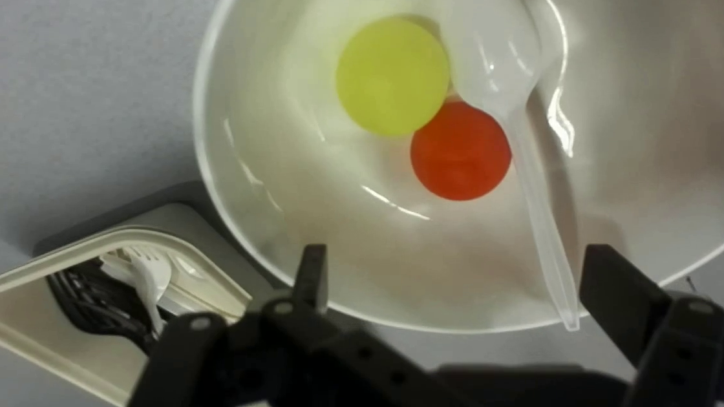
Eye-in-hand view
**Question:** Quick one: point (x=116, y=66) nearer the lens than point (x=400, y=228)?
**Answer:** Yes.

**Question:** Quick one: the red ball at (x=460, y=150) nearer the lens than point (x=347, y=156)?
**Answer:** Yes.

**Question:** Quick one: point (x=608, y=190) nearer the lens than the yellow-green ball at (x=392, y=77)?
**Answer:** No.

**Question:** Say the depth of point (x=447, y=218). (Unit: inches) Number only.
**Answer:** 9.3

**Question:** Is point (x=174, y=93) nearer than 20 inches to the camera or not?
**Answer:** Yes.

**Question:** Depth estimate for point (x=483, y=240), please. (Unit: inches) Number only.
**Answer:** 9.4

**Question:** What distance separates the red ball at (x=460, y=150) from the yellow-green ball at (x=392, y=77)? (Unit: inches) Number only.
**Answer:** 1.5

